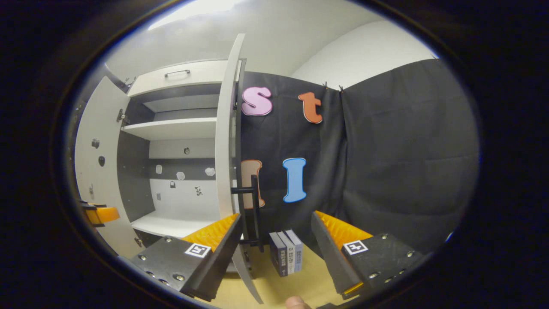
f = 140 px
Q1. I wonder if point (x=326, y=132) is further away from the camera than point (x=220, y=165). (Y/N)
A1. Y

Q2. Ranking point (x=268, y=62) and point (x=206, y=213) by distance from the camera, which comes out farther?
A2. Point (x=268, y=62) is deeper.

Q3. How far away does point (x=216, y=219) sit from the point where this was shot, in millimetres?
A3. Around 571 mm.

